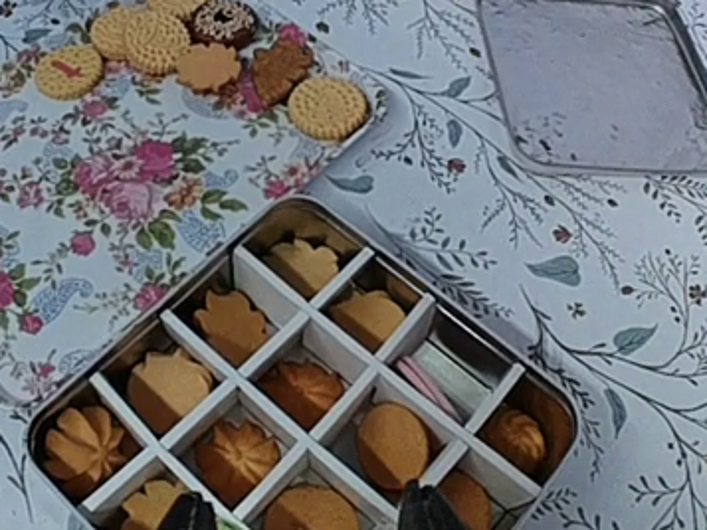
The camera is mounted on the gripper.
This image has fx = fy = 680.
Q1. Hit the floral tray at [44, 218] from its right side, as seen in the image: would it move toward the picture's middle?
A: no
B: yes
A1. A

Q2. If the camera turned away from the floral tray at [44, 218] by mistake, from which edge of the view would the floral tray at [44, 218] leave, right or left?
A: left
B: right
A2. A

